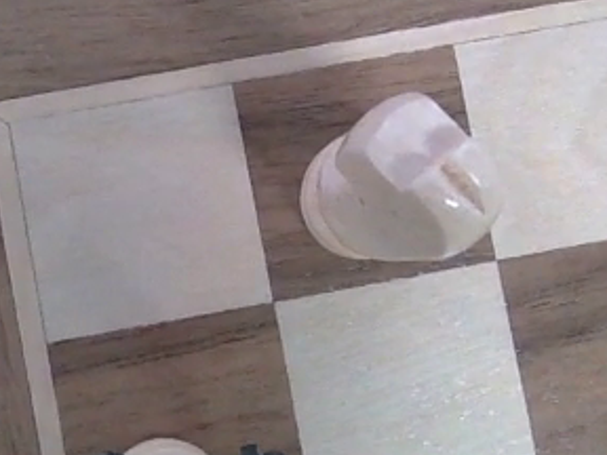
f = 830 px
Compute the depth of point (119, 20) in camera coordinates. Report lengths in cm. 10.9 centimeters
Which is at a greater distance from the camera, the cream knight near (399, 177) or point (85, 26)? point (85, 26)
